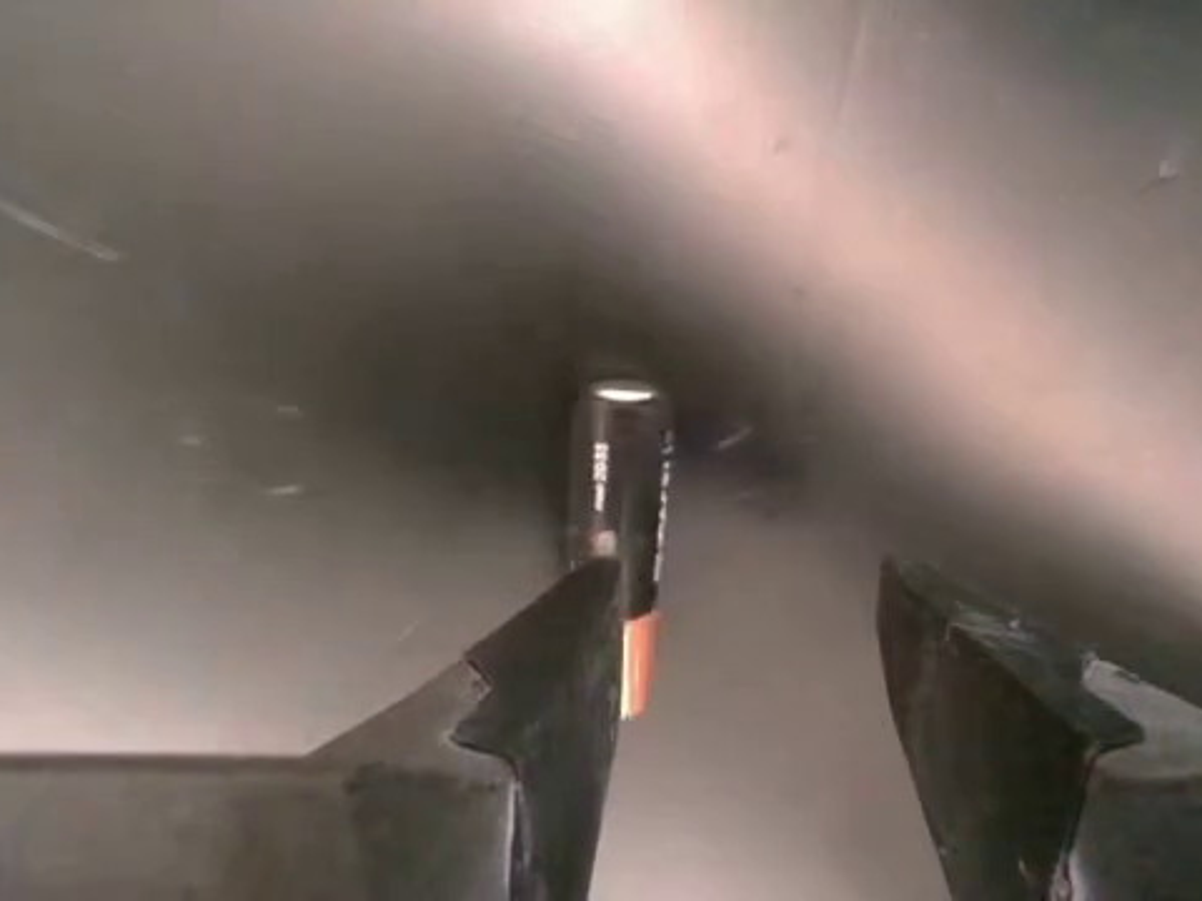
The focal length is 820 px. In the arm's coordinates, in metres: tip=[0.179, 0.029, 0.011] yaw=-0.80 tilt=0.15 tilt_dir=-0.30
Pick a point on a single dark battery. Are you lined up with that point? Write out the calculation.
Single dark battery: pixel (617, 489)
Where the gripper would land: (713, 539)
Gap right in the picture ≈ -0.016 m
Gap up in the picture ≈ 0.011 m
Picture right, in the arm's axes = (cos(yaw), sin(yaw)) = (cos(-0.80), sin(-0.80)) = (0.697, -0.717)
Picture up, in the arm's axes = (-sin(yaw), cos(yaw)) = (0.717, 0.697)
Move = gap right · picture right + gap up · picture up = -0.016 · (0.697, -0.717) + 0.011 · (0.717, 0.697) = (-0.003, 0.019) m
New position = tip + move = (0.179, 0.029) + (-0.003, 0.019) = (0.176, 0.048) m
Length of the move = √((-0.003)² + 0.019²) = 0.019 m
Lined up (within 0.02 m)? 0.019 < 0.02, so yes
